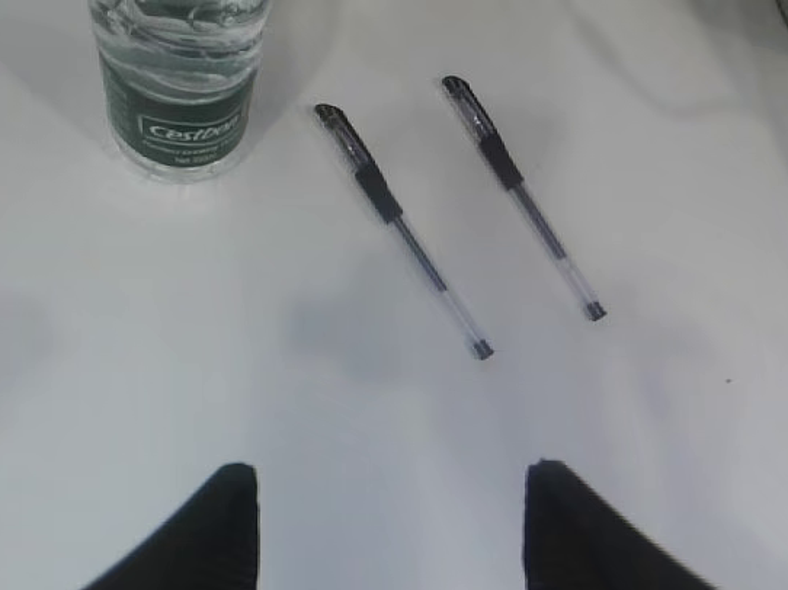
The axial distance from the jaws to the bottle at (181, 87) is 16.5 cm.
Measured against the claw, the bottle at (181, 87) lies left.
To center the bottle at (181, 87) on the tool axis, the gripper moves 7.3 cm left and 6.0 cm up.
